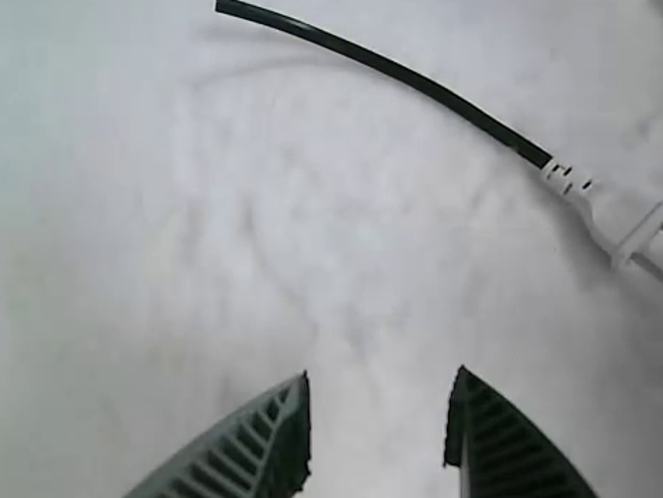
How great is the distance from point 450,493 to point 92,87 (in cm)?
19.1

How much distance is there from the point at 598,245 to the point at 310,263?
0.089 metres

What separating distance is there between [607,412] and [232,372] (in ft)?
0.363

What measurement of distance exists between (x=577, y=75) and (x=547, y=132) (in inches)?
0.92

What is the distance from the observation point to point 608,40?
0.217m

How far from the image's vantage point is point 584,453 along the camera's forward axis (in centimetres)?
17.4

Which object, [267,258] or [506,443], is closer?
[506,443]

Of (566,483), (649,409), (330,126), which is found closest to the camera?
(566,483)

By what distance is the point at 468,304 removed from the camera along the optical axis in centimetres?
19.3

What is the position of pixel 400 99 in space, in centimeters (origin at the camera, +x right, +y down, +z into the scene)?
(2.4, -5.1, 22.2)

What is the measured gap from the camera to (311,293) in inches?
8.00

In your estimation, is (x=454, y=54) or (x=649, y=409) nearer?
(x=649, y=409)

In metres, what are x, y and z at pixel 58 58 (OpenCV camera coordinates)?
(-0.105, -0.073, 0.254)

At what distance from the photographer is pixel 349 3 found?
0.240 metres

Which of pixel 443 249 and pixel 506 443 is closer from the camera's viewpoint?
pixel 506 443

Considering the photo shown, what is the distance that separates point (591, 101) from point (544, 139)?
0.067 feet

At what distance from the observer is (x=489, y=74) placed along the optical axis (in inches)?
8.65

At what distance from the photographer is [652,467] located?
170 mm

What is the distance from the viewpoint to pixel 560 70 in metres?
0.216

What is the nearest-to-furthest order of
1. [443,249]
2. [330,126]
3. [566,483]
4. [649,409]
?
[566,483]
[649,409]
[443,249]
[330,126]

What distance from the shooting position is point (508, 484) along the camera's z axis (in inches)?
3.78

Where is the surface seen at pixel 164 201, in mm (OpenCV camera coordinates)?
(-58, -16, 224)

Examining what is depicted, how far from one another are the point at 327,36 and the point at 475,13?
0.053 metres
